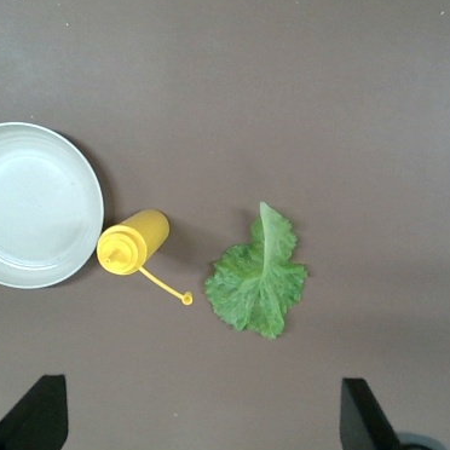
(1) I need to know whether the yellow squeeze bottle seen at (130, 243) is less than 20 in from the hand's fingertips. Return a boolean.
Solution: true
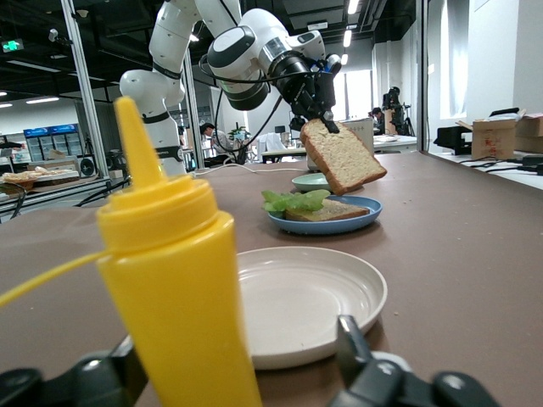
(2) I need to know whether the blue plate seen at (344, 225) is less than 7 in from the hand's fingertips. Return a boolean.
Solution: false
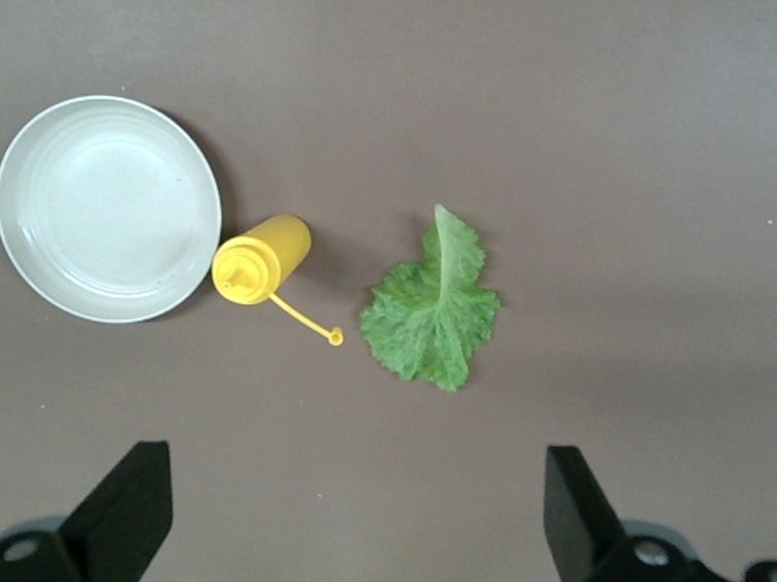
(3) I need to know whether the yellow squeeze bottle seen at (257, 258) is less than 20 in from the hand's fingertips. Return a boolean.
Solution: true
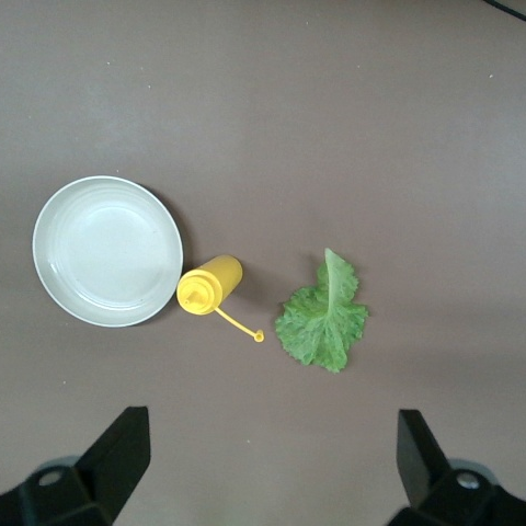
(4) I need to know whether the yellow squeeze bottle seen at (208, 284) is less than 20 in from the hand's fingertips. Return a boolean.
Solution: true
